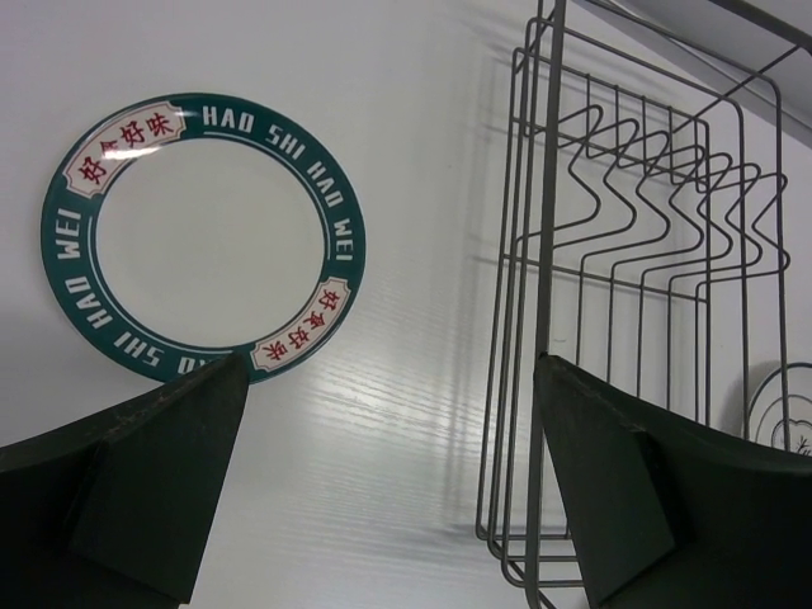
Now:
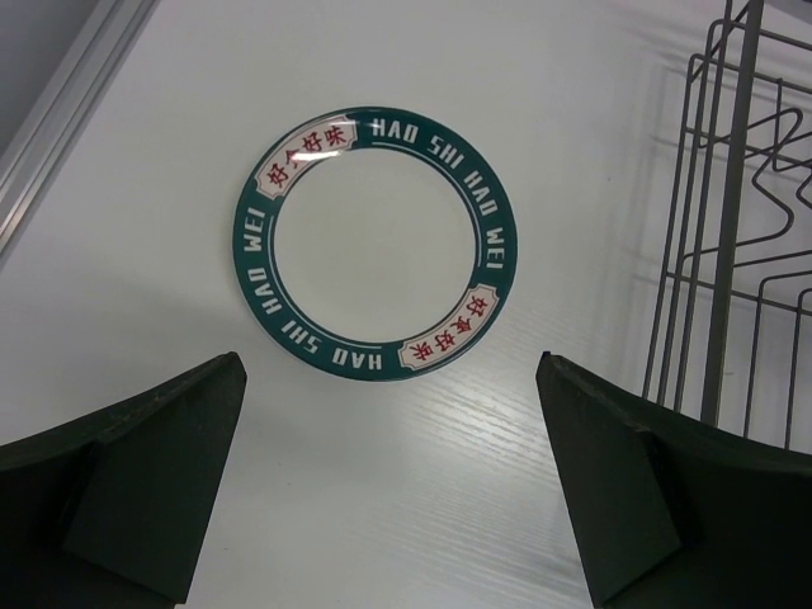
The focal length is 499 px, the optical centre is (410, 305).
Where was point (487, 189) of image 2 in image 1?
[332, 180]
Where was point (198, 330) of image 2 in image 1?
[6, 355]
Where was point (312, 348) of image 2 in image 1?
[153, 360]
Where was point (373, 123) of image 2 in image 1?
[203, 111]
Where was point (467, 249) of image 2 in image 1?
[315, 242]
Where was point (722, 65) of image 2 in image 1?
[538, 61]
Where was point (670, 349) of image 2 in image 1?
[511, 324]
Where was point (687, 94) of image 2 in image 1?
[512, 85]
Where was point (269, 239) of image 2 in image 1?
[89, 243]
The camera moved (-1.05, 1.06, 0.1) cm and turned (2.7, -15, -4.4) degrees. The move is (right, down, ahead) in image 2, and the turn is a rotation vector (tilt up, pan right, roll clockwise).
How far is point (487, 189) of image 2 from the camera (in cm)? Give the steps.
Match in image 1: (332, 180)
Lens distortion: small
With the camera's turn undone = (332, 180) rotated by (-2.7, 15, 4.4) degrees = (472, 205)
Disparity in y = 205 - 189 = 16 px
Pixels from centre = 205 - 305 = -100 px
Depth = (focal length * move down - pixels from centre * move ahead) / disparity = (499 * 1.06 - (-100) * 0.1) / 16 = (528.94 - (-10)) / 16 = 538.94 / 16 = 33.7 cm
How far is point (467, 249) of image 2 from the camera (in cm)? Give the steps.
Match in image 1: (315, 242)
Lens distortion: small
With the camera's turn undone = (315, 242) rotated by (-2.7, 15, 4.4) degrees = (451, 265)
Disparity in x = 451 - 467 = -16 px
Pixels from centre = 451 - 410 = 41 px
Depth = (focal length * move right - pixels from centre * move ahead) / disparity = (499 * (-1.05) - 41 * 0.1) / (-16) = (-523.95 - 4.1) / (-16) = -528.05 / (-16) = 33.0 cm
